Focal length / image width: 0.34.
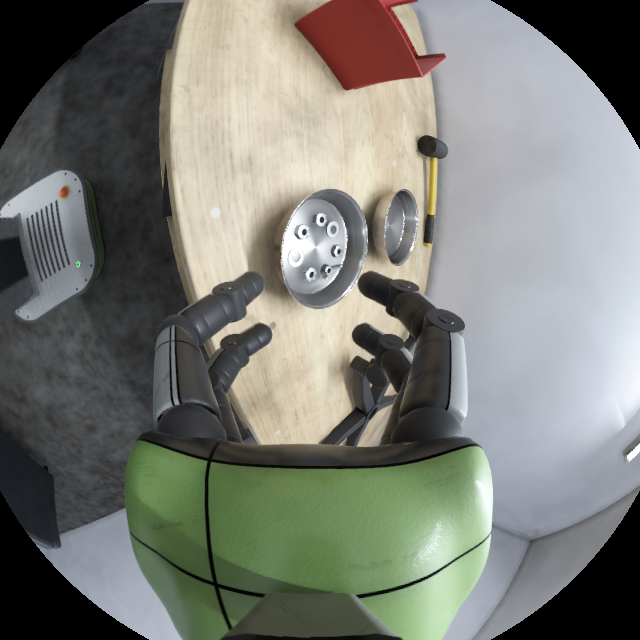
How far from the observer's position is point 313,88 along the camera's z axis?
0.168m

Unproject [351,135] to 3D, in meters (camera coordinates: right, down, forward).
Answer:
(0.047, -0.278, 0.245)

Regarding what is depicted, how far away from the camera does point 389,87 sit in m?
0.240

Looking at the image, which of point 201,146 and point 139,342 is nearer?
point 201,146

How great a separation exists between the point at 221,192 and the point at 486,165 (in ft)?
2.254

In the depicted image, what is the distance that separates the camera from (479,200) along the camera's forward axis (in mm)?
453

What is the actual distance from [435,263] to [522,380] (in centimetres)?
54.5

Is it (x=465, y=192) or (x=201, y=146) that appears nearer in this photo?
(x=201, y=146)

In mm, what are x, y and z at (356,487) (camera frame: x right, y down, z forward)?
(5, 25, 25)

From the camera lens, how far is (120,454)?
80.3 centimetres

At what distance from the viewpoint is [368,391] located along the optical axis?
533 mm

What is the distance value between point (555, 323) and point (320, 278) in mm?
731

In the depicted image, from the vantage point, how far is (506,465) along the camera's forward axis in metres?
0.625

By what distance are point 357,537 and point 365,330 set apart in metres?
0.123

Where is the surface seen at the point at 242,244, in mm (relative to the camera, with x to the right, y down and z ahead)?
(-82, -80, 213)

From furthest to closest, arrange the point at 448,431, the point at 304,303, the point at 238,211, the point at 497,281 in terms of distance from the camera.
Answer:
the point at 497,281 > the point at 304,303 > the point at 238,211 > the point at 448,431

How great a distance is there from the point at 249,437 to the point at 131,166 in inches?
80.71

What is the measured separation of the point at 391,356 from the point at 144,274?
1.076m

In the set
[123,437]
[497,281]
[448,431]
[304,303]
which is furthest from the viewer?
[123,437]

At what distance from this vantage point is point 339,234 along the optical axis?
29.4 centimetres

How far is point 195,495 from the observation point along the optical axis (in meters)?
0.022

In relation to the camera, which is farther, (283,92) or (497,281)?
(497,281)

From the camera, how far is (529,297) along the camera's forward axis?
0.443 m
